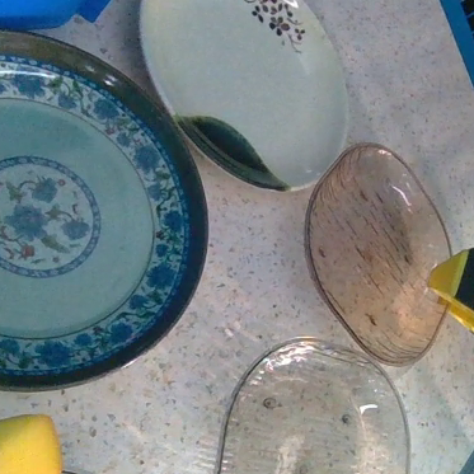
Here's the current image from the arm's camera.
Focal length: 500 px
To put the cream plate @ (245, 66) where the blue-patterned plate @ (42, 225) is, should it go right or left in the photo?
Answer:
Left.
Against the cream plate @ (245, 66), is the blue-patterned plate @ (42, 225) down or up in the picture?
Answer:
Down.
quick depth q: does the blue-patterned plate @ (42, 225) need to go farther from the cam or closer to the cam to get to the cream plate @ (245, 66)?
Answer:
Farther.
